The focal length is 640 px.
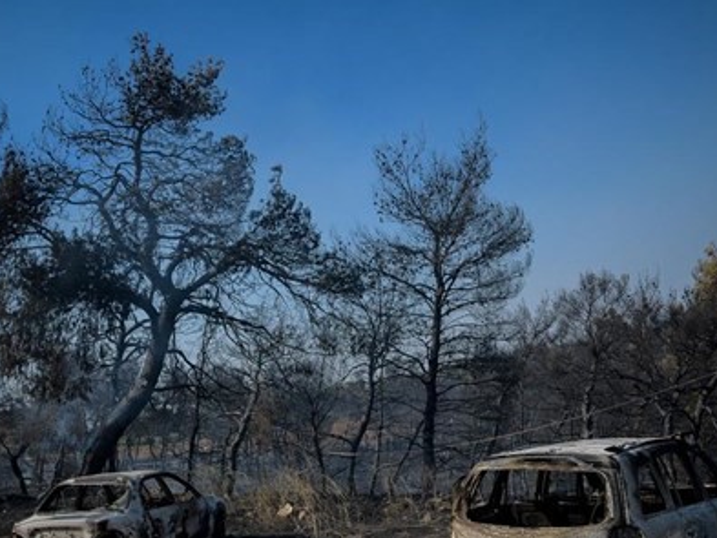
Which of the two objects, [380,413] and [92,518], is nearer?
[92,518]

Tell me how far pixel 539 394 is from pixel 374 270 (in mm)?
20290

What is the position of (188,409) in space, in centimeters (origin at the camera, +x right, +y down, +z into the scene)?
(-895, 744, 3367)

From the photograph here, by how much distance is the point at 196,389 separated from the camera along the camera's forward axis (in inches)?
720

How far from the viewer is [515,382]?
2300 cm

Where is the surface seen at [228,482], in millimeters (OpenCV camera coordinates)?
(-3550, 5862, 17390)

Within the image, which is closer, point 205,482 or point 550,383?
point 205,482

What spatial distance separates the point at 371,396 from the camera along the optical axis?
93.4ft

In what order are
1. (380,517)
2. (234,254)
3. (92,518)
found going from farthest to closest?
(234,254) > (380,517) > (92,518)

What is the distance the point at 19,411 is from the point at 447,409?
19375 millimetres

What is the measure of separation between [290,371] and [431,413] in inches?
256

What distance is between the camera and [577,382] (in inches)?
1277

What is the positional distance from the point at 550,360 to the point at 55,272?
25.3 metres

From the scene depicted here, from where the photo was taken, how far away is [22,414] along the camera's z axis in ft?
95.1

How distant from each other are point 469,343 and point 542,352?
12.8m

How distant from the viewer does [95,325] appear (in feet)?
54.7

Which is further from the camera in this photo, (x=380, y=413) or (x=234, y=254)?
(x=380, y=413)

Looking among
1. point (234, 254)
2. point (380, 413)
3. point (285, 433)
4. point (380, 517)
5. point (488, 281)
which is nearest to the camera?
point (380, 517)

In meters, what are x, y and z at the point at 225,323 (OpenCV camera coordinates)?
(-3.67, 1.53, 17.73)

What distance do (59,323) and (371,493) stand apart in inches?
394

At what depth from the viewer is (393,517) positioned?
14.0m

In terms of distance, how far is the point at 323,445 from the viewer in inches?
1506

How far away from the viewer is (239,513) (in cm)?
1490
